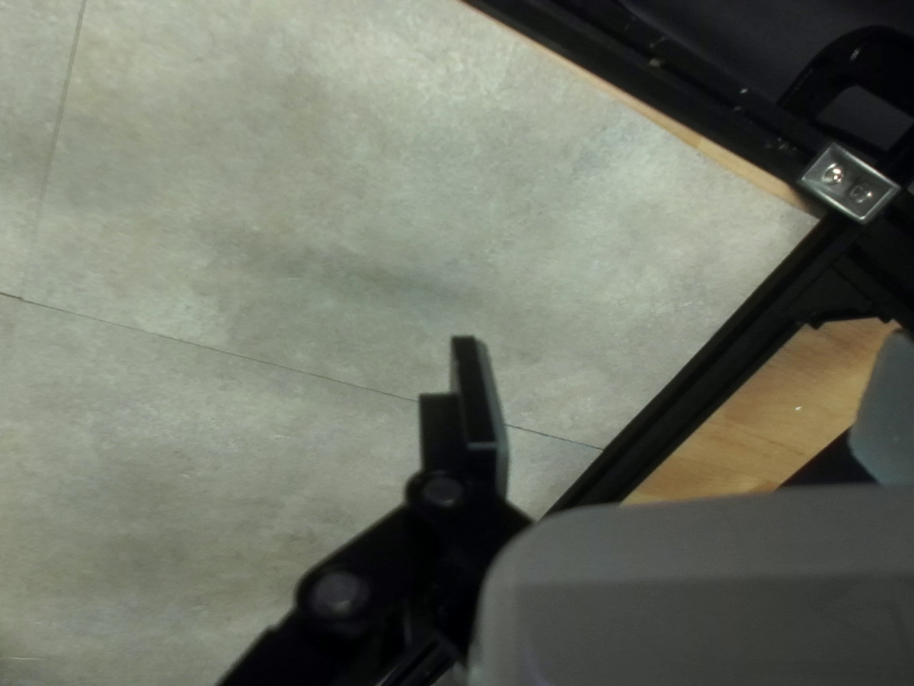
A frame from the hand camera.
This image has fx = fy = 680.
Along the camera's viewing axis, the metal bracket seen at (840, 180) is 28.7cm out.
